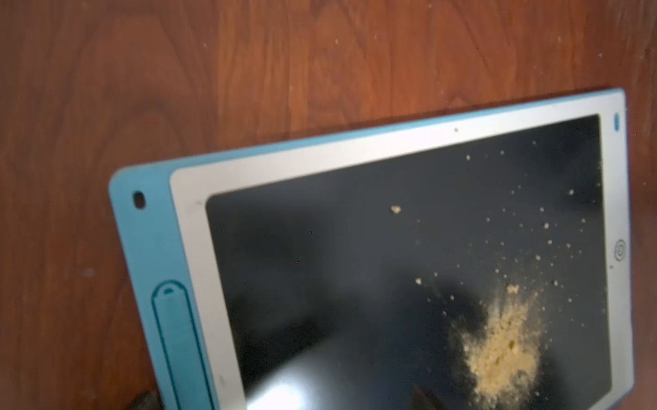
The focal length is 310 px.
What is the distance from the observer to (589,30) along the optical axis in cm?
20.5

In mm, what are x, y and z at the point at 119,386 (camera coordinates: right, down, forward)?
(-62, 50, 81)

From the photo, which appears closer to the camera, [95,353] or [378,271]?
[95,353]

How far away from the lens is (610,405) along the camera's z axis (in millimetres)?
225

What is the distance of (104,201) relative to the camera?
3.16 inches

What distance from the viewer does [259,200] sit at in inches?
4.02

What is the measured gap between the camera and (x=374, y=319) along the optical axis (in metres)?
0.13

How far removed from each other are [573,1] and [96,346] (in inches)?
10.59

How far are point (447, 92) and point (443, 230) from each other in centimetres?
5.7

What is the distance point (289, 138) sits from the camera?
11.0cm

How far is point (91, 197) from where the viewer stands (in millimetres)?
79

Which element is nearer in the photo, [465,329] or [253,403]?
[253,403]

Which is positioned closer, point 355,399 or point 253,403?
point 253,403

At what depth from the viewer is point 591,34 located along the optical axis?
0.21 meters

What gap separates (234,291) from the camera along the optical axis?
0.10m

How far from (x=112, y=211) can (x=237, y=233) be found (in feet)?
0.12

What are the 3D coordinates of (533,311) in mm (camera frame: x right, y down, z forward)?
(105, 53, 178)

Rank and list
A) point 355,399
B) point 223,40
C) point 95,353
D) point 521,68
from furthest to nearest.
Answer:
point 521,68
point 355,399
point 223,40
point 95,353

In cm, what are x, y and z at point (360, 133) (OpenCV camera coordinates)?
(1.1, -2.5, 12.2)

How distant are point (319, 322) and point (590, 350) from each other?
0.19 m

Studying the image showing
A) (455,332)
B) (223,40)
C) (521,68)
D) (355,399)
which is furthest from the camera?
(521,68)

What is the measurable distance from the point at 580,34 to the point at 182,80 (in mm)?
219

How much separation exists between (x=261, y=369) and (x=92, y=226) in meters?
0.07
